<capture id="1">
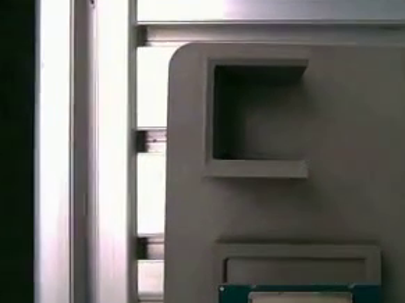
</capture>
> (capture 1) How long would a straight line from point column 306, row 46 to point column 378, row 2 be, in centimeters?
Measured point to point, point column 306, row 46 and point column 378, row 2 are 3.4 centimetres apart.
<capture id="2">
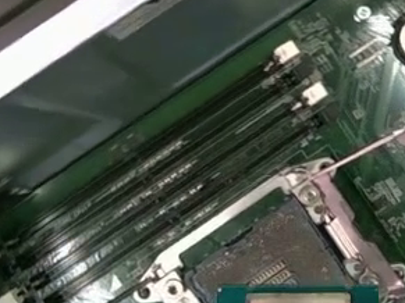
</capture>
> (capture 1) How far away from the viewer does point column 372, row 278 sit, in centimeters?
Along the camera's viewing axis, point column 372, row 278 is 18.3 centimetres out.
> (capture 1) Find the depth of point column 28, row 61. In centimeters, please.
Point column 28, row 61 is at a depth of 108.0 centimetres.
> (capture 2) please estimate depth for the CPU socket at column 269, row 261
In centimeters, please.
The distance from the camera to the CPU socket at column 269, row 261 is 23.7 centimetres.
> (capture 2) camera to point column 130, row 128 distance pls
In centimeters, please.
The distance from the camera to point column 130, row 128 comes out to 24.4 centimetres.
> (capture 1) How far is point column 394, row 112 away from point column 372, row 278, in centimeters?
The actual distance between point column 394, row 112 and point column 372, row 278 is close to 6.0 centimetres.
